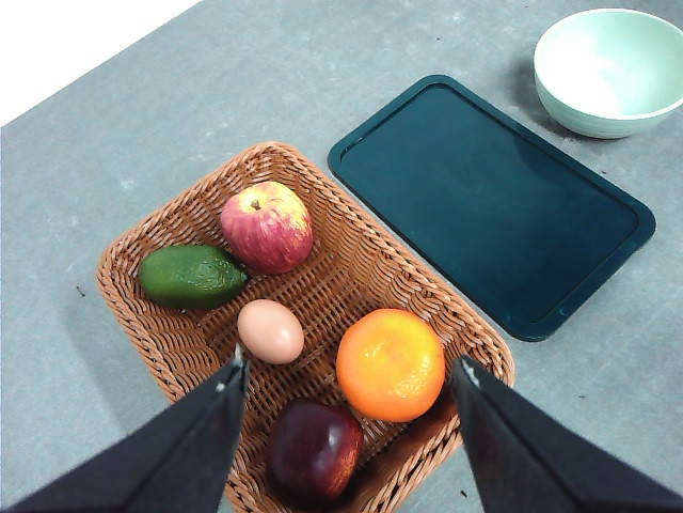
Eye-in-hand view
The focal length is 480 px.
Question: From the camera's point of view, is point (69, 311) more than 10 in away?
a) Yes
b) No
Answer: a)

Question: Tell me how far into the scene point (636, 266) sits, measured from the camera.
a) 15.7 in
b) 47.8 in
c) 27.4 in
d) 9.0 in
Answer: a)

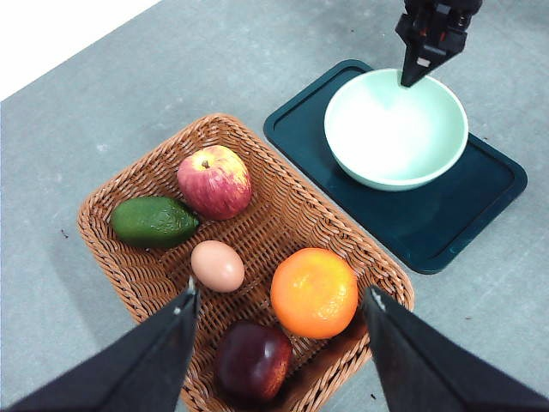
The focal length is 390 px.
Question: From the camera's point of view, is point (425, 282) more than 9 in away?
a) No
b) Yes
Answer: b)

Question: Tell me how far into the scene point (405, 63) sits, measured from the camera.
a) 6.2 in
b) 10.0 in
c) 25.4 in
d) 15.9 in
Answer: d)

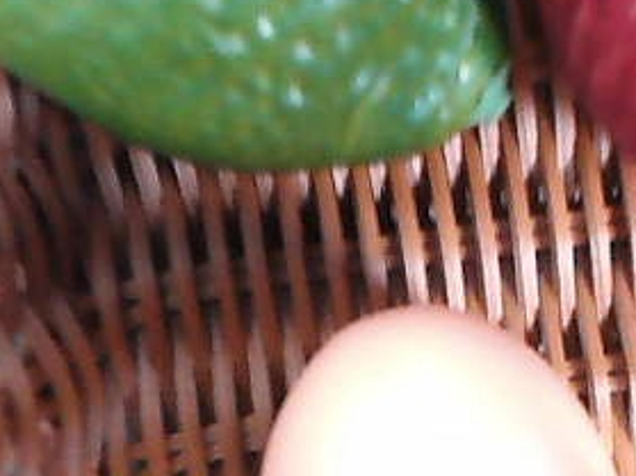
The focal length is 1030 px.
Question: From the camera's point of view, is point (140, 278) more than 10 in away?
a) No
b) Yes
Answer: a)

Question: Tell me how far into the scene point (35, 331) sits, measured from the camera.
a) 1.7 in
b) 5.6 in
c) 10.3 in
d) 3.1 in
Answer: b)

